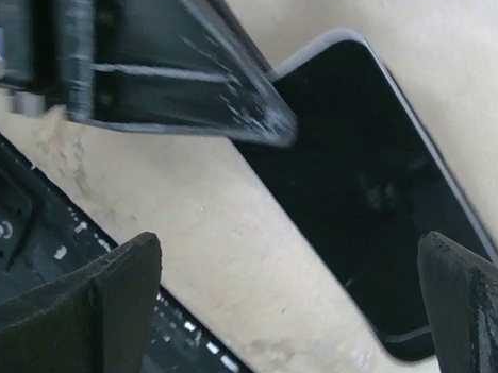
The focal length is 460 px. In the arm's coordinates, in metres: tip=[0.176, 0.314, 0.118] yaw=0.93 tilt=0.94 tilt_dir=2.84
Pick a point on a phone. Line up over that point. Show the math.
Phone: at (360, 182)
Where the gripper would land: (349, 224)
Gap right in the picture ≈ 0.006 m
Gap up in the picture ≈ 0.018 m
Picture right, in the arm's axes = (cos(yaw), sin(yaw)) = (cos(0.93), sin(0.93)) = (0.598, 0.802)
Picture up, in the arm's axes = (-sin(yaw), cos(yaw)) = (-0.802, 0.598)
Move = gap right × picture right + gap up × picture up = 0.006 × (0.598, 0.802) + 0.018 × (-0.802, 0.598) = (-0.011, 0.016) m
Goal = tip + move = (0.176, 0.314) + (-0.011, 0.016) = (0.165, 0.330) m
Length of the move = √((-0.011)² + 0.016²) = 0.019 m
Lined up already (within 0.02 m)? 0.019 < 0.02, so yes
